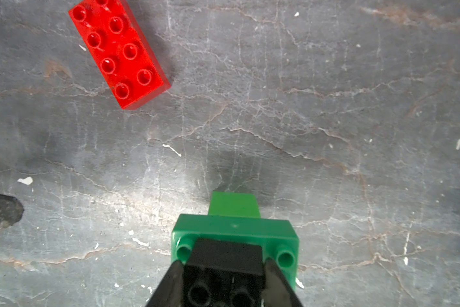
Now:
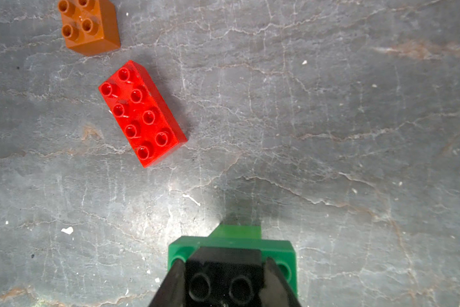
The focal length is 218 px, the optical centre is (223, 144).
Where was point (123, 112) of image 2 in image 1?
[99, 44]
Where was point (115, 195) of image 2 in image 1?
[85, 142]
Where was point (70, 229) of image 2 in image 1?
[29, 179]
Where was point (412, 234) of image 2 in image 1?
[375, 186]
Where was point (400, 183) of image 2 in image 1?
[370, 140]
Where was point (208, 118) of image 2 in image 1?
[194, 64]
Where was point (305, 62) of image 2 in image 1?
[297, 14]
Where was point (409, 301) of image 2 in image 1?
[366, 245]
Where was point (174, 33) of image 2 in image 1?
out of view
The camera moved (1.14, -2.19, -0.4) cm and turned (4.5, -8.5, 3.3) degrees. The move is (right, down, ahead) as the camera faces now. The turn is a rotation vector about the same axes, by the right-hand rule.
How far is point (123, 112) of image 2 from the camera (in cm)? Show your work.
Match in image 1: (99, 44)
Lens distortion: small, but non-square pixels can throw off triangulation
Depth ~ 14.9 cm
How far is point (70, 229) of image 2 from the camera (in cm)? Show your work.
Match in image 1: (29, 179)
Lens distortion: small, but non-square pixels can throw off triangulation
Depth ~ 18.9 cm
